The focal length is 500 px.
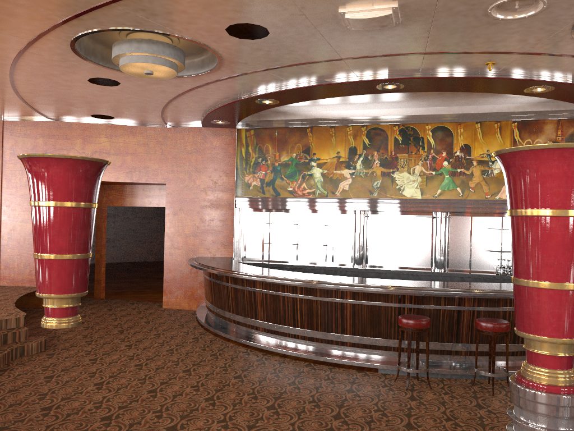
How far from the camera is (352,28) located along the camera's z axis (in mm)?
4536

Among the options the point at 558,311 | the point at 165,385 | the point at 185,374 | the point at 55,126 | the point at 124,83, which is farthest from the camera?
the point at 55,126

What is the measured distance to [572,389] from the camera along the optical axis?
1.56m

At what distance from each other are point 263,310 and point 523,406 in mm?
5381

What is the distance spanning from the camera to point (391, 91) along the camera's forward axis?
666cm

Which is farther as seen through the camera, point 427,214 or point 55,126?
point 55,126

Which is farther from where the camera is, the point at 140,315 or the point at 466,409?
the point at 140,315

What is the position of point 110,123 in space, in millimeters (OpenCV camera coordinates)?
(-3418, -1916, 9607)

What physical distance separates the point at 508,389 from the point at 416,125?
15.9ft

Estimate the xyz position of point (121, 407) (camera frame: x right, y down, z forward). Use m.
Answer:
(-1.54, 1.72, 4.63)

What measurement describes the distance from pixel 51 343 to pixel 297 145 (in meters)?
5.28

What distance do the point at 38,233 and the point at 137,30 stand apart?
3357 millimetres

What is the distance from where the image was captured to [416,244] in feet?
29.3

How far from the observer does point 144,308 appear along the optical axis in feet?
31.9

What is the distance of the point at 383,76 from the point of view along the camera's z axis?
612cm

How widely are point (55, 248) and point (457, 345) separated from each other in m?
5.00

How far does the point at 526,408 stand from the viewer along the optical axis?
160 cm

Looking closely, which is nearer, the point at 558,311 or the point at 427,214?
the point at 558,311

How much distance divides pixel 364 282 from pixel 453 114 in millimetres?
4024

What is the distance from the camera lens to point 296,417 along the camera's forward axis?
450cm

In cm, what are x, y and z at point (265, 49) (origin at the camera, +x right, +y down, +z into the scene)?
(-23, -185, 534)

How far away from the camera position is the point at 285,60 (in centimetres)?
570

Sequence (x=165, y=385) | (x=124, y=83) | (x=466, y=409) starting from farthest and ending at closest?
(x=124, y=83), (x=165, y=385), (x=466, y=409)
